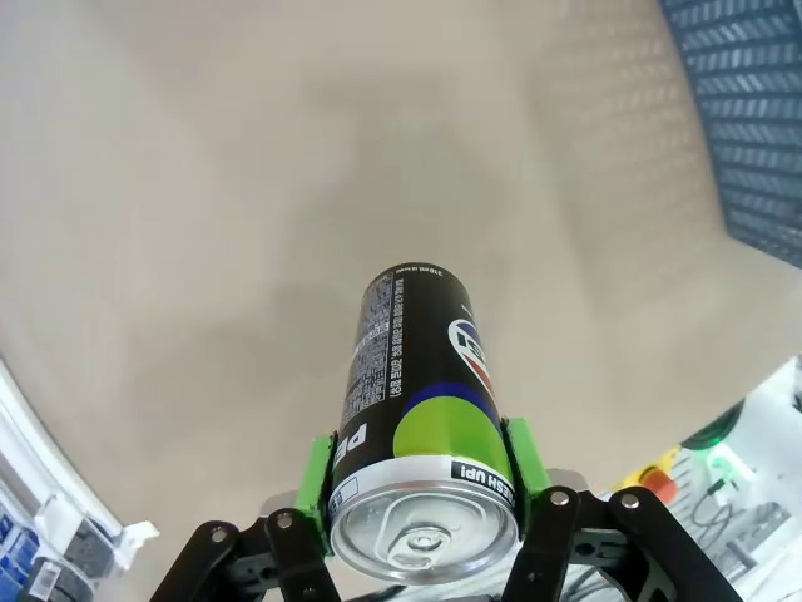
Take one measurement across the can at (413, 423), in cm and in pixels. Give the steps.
Physical size ~ 4.6 cm
Opposite edges: (340, 430), (498, 417)
Size in pixels = sqrt((498 - 340)**2 + (430 - 417)**2) = 159 px
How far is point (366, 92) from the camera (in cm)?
23.6
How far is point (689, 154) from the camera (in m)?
0.28
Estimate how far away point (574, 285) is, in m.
0.29
